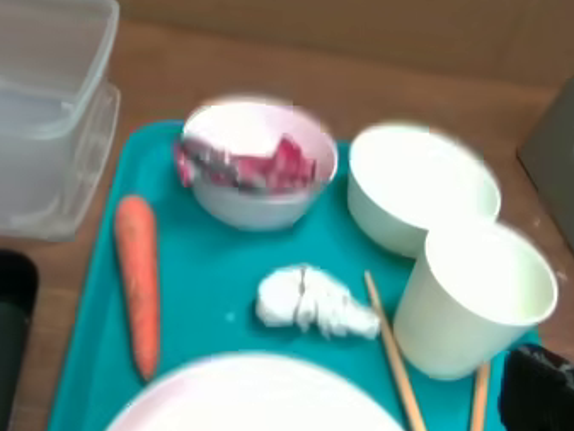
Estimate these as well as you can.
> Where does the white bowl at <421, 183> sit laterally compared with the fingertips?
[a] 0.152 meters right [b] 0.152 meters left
[a]
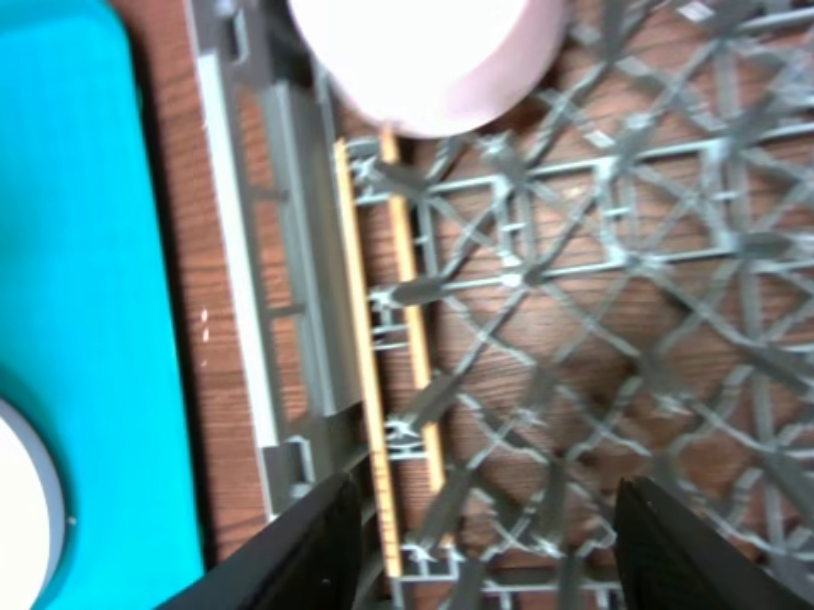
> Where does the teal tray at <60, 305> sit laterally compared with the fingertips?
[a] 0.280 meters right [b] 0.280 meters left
[b]
